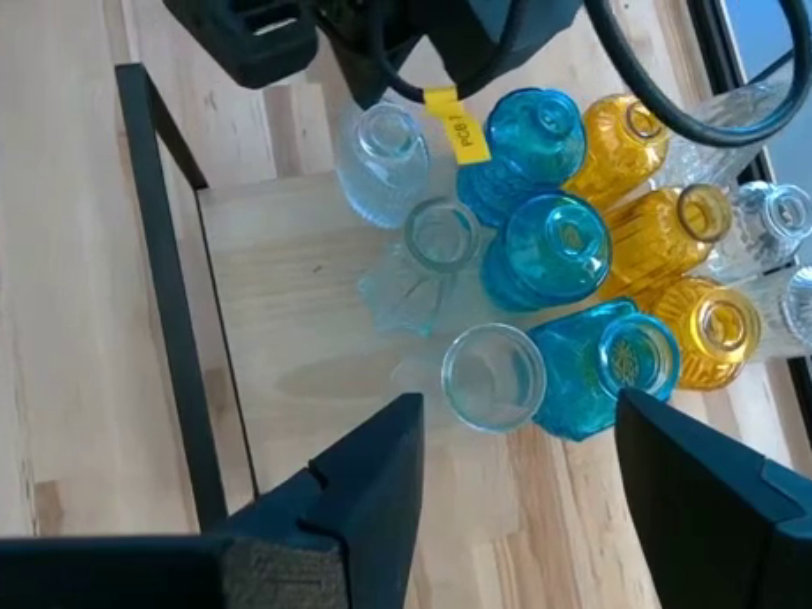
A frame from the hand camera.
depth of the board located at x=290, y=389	360 millimetres
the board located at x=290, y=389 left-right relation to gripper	left
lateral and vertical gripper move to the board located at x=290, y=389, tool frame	left by 123 millimetres, then down by 113 millimetres
